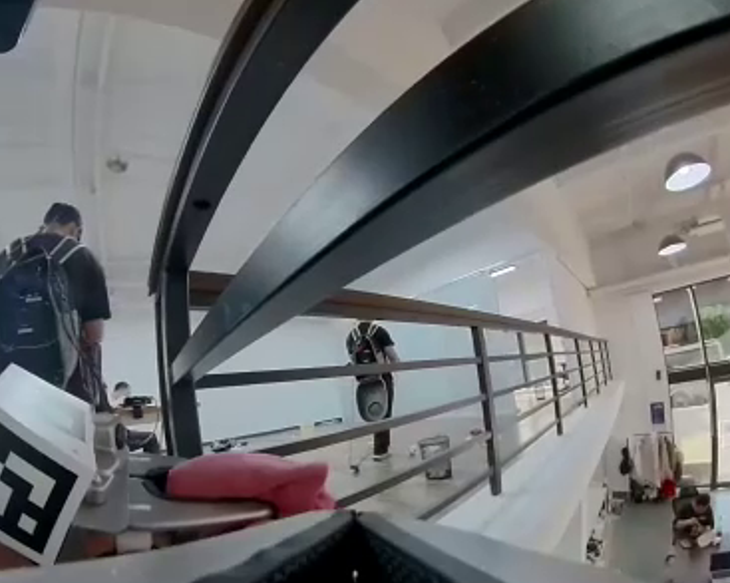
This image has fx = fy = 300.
point-to-point distance the point at (x=601, y=249)–the cloth seen at (x=245, y=478) (centimetres): 743.4
range the point at (x=92, y=434) to the point at (x=615, y=450) (centimetres): 757.5
the cloth seen at (x=245, y=478) camera range (centimetres): 16.6
camera-to-point at (x=191, y=361) distance (centimetres): 27.4
measured distance the point at (x=279, y=287) to the point at (x=191, y=361) (centimetres): 20.8
